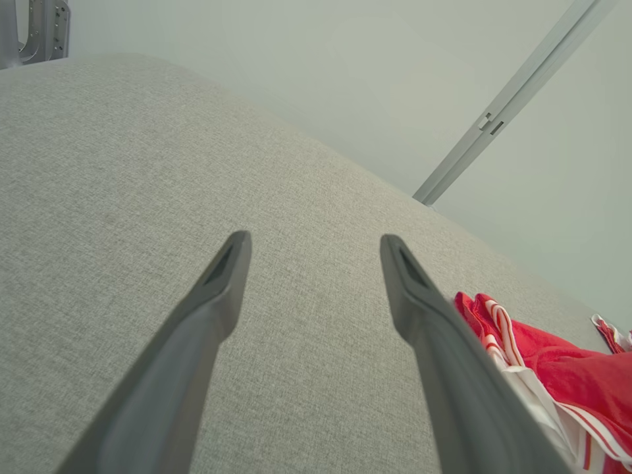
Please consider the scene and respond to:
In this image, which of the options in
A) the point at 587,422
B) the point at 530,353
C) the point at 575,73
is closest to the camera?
the point at 587,422

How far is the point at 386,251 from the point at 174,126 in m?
0.29

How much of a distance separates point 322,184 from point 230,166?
10.8 centimetres

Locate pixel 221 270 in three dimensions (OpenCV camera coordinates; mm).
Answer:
(-25, 9, 86)

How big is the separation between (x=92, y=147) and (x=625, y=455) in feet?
1.45

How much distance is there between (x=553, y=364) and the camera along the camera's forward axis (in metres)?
0.27

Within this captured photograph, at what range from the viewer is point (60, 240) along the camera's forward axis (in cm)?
18.6

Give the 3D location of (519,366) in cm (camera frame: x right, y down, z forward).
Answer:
(16.3, 10.3, 26.0)

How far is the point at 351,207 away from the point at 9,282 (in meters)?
0.29

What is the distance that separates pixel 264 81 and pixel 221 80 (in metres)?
0.10

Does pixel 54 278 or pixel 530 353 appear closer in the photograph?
pixel 54 278

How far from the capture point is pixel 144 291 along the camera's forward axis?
0.623 feet

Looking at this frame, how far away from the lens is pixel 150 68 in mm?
393

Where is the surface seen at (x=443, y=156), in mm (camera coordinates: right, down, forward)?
(299, -190, 753)

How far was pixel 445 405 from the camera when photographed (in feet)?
0.22

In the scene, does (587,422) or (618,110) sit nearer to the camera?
(587,422)

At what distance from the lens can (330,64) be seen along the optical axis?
0.67 metres

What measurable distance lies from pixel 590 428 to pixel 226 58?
0.80m

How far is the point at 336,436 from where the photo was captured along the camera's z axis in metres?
0.19

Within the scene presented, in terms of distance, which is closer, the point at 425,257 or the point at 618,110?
the point at 425,257

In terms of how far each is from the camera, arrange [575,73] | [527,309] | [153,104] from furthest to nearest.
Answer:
[575,73] > [527,309] > [153,104]

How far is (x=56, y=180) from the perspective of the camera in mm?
210

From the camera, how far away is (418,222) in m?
0.42
